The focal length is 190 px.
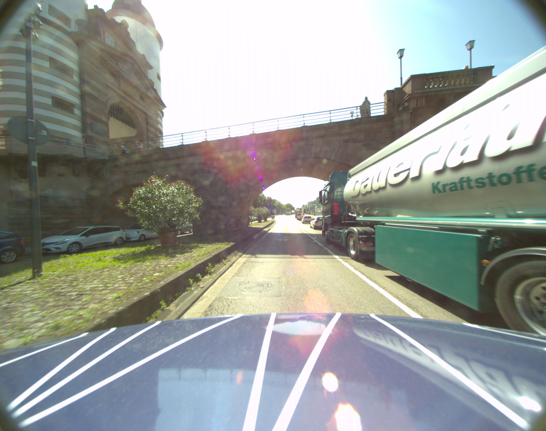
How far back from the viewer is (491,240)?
90.6 inches

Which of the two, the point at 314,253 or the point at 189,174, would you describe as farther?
the point at 189,174

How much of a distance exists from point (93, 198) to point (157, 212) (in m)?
12.0

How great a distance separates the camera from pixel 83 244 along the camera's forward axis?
432 inches

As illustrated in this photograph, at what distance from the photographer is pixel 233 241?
9367 mm

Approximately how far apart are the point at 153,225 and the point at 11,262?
6.72 m

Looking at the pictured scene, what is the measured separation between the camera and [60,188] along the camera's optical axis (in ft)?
42.4

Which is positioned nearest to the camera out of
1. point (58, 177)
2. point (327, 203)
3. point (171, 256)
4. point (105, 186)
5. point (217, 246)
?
point (171, 256)

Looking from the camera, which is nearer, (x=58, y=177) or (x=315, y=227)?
(x=58, y=177)

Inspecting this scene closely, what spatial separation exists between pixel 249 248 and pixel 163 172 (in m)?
9.73

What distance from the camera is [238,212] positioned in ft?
55.8

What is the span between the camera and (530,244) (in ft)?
6.29

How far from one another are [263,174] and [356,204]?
896 centimetres

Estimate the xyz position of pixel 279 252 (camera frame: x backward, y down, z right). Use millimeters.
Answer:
(-8943, 1630, 228)

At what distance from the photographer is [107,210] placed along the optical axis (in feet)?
51.0

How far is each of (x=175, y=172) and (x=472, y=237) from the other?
51.6ft

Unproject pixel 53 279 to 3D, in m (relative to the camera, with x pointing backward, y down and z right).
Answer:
(-4.45, 1.44, -5.12)

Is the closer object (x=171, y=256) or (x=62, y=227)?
(x=171, y=256)

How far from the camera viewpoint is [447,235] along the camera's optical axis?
292cm

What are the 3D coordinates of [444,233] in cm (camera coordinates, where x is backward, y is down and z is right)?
(-298, 25, 265)

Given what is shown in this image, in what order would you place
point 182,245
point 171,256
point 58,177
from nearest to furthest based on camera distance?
point 171,256 < point 182,245 < point 58,177

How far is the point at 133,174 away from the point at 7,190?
6.34 m

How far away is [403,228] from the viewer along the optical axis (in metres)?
3.98
